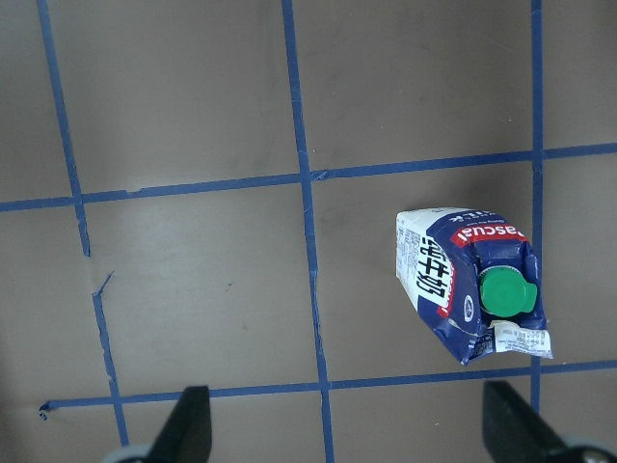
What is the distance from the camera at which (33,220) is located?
48.7 centimetres

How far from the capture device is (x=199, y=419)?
0.13m

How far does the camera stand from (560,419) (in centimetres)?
51.5

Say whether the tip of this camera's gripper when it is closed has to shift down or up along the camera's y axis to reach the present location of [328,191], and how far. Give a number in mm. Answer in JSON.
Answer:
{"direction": "up", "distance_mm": 100}

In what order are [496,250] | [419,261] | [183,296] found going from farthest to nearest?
[183,296], [419,261], [496,250]

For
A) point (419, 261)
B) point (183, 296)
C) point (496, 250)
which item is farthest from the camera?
point (183, 296)

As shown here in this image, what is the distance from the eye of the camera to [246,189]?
47.3 cm

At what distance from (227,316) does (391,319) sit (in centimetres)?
18.4

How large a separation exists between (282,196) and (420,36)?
208mm

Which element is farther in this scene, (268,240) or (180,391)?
(180,391)

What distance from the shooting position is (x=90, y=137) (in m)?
0.47

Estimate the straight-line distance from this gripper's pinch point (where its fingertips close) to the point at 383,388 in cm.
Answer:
38.1

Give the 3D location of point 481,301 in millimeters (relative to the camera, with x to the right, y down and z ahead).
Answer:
(112, 46, 293)

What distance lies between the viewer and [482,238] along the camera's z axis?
304 millimetres

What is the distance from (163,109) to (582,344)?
51.9cm

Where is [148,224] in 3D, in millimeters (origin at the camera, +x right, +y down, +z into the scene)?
(-174, -8, 484)

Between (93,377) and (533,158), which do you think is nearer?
(533,158)

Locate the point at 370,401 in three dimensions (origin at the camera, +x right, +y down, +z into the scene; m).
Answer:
(0.069, 0.196, 0.518)

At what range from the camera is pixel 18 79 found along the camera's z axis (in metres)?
0.46

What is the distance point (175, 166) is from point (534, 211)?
37.8cm

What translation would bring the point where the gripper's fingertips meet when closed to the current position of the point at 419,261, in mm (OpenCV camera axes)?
(80, -32, 215)

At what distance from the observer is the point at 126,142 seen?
46.7 centimetres

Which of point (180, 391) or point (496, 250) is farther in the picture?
point (180, 391)

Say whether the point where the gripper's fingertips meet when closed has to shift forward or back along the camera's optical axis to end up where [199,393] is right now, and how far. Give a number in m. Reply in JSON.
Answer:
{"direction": "back", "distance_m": 0.022}

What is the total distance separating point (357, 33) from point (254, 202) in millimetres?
197

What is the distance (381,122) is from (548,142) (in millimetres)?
170

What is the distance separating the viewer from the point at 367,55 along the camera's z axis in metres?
0.44
